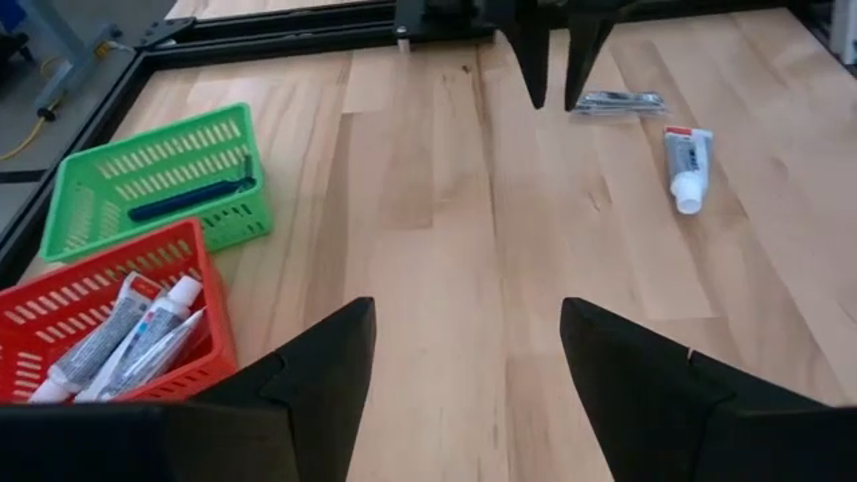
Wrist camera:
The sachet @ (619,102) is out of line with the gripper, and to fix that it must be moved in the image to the left.
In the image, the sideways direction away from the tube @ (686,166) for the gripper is left.
